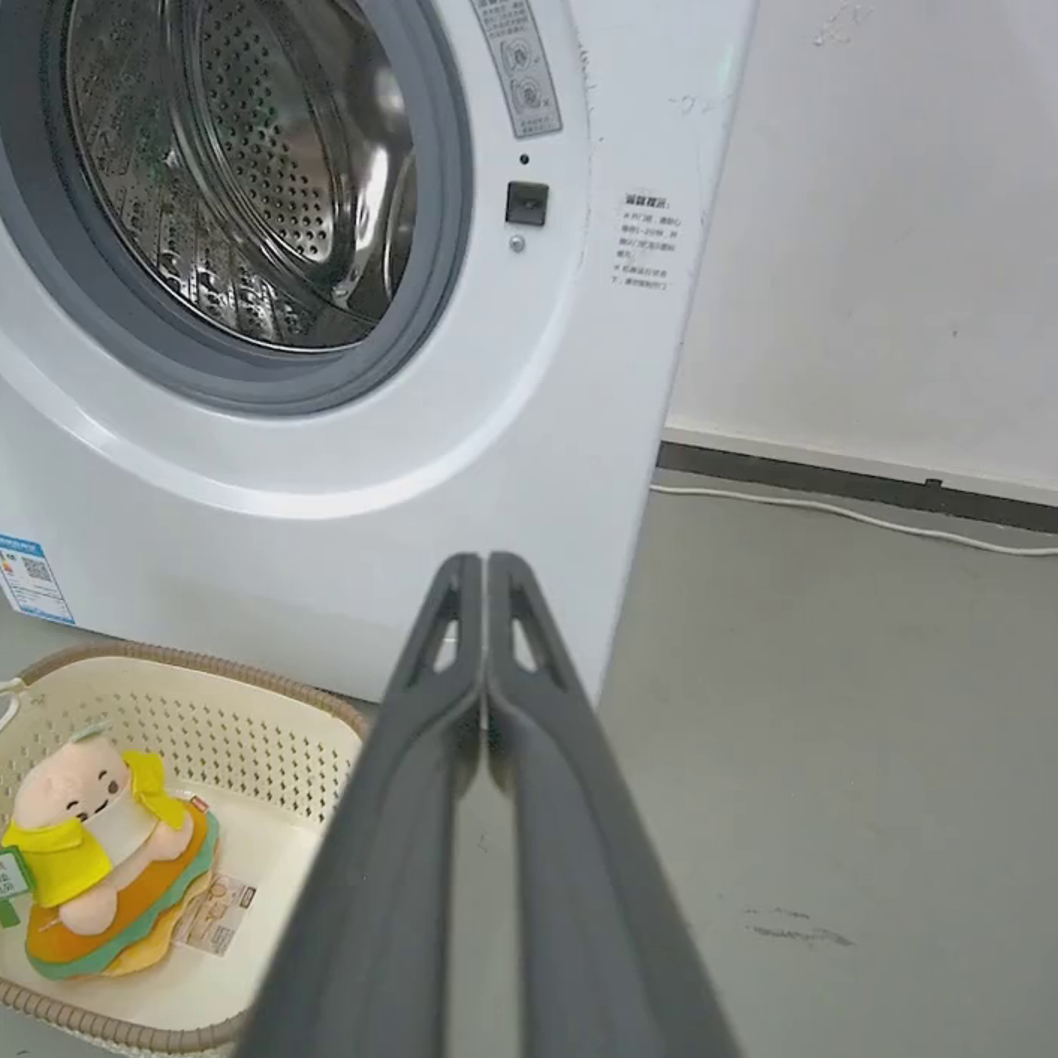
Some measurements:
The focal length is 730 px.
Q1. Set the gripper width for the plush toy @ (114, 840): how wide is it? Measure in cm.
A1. 12.7cm

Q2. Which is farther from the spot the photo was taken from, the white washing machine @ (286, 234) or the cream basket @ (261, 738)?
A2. The white washing machine

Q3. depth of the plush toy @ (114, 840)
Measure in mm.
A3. 484mm

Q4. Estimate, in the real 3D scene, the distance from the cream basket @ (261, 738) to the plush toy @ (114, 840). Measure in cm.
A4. 12.9cm

